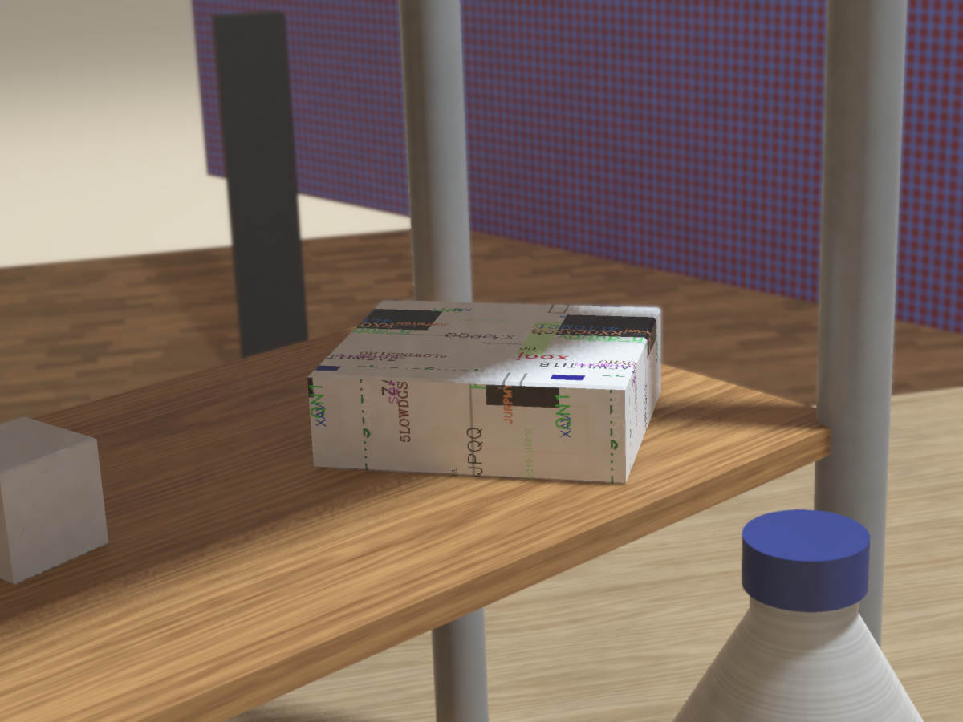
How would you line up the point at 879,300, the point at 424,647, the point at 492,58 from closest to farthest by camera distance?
the point at 879,300, the point at 424,647, the point at 492,58

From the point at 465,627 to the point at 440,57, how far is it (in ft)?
0.72

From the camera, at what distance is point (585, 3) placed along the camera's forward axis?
14.896 ft

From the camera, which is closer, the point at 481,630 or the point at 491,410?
the point at 491,410

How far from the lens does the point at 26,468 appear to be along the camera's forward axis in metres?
0.41

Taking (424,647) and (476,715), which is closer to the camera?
(476,715)

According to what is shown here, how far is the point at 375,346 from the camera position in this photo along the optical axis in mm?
494

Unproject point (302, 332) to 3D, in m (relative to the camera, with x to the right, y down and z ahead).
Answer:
(-0.392, -0.063, 3.761)

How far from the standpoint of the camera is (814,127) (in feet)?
13.51

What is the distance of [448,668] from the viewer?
0.67 metres

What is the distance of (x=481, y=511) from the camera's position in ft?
1.47

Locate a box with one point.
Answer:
[489, 391]

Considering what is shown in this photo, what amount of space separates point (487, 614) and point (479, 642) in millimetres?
139

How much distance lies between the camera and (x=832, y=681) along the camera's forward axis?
40.0cm

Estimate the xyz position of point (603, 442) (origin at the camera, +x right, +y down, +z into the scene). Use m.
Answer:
(0.033, 0.022, 0.458)

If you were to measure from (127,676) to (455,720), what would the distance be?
12.75 inches

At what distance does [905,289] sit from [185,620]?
12.509 ft

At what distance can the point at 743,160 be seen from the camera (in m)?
4.29
